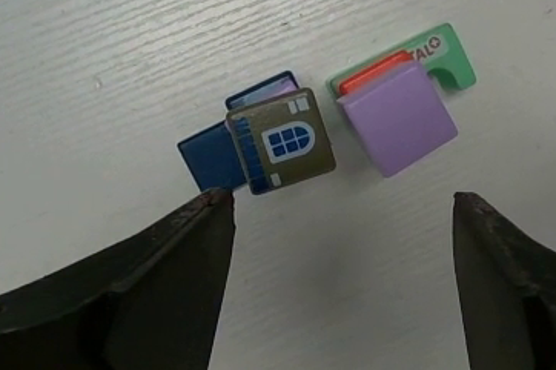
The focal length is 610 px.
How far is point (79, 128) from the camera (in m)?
0.275
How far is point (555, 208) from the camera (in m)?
0.307
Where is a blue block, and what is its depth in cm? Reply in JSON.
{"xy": [211, 157], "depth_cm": 27.0}
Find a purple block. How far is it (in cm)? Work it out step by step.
Pixel: (401, 122)
Edges: (377, 78), (423, 156)
Size in the image = sqrt((423 - 377)^2 + (156 - 78)^2) = 91 px
Real size ≈ 3.0 cm
Distance from the camera = focal length * real size / size in the image = 610 * 3.0 / 91 = 20.1 cm
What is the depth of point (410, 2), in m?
0.289
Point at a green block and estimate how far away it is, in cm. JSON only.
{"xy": [436, 46], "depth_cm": 26.2}
